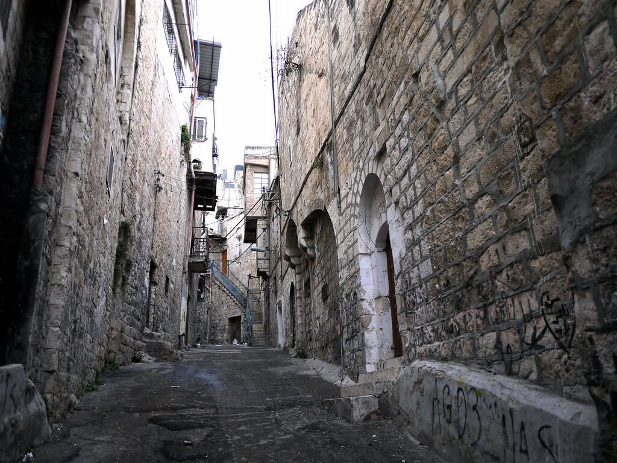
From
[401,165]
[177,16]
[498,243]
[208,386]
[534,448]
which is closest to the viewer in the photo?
[534,448]

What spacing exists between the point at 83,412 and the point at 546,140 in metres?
4.41

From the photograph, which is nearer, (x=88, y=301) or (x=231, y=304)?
(x=88, y=301)

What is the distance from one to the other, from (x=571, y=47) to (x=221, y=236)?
99.5 ft

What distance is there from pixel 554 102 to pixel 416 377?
7.96ft

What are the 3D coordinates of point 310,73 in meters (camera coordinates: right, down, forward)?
(0.03, -3.24, 9.46)

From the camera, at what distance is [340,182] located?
707 cm

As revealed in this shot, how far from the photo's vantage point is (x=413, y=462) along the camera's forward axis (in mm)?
3107

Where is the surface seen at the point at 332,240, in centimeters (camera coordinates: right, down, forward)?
(44, 17, 838)

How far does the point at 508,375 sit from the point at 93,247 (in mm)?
4489

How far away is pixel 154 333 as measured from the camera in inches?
400

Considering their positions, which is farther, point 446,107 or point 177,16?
point 177,16

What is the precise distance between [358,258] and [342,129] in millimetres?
2099

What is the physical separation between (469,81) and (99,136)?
12.9 feet

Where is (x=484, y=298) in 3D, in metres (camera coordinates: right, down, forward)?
(1.17, 0.45, 3.07)

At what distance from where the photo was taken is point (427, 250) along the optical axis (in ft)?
13.0

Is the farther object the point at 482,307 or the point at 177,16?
the point at 177,16

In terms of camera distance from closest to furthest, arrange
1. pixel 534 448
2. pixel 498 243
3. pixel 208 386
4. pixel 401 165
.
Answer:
pixel 534 448 → pixel 498 243 → pixel 401 165 → pixel 208 386

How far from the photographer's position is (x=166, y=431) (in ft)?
13.1

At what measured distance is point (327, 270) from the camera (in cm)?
879

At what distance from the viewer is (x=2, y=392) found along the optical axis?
267cm

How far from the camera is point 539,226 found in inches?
101

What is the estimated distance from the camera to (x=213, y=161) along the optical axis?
23.4m
